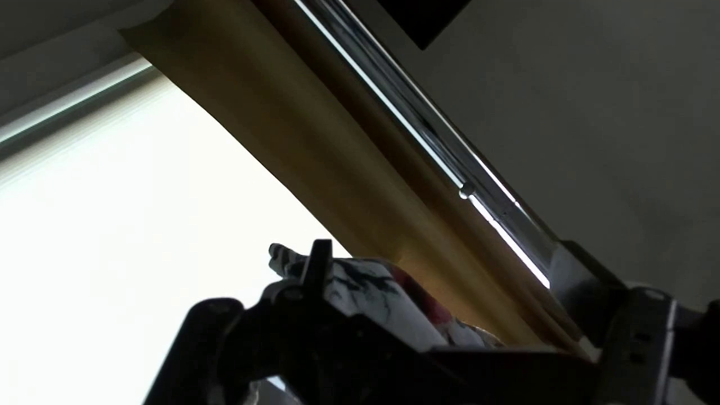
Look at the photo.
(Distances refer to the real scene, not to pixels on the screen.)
How far do you reckon the point at column 448, row 212 is from the point at column 577, row 186? -> Estimated: 0.677 m.
What's the depth to the point at column 448, row 212? -> It's 1.136 m away.
depth check: the point at column 91, row 112 vs the point at column 512, row 26, which is farther -> That's the point at column 512, row 26.
camera to the point at column 577, row 186 distance pls -> Looks like 1.517 m.
camera-to-point at column 578, row 215 minus camera-to-point at column 34, row 45? -> Around 0.486 m deeper.
Depth estimate for the point at column 224, row 66, please. -> 1.013 m, roughly.
dist the point at column 34, row 45 to the point at column 91, row 112? -> Just about 0.246 m.
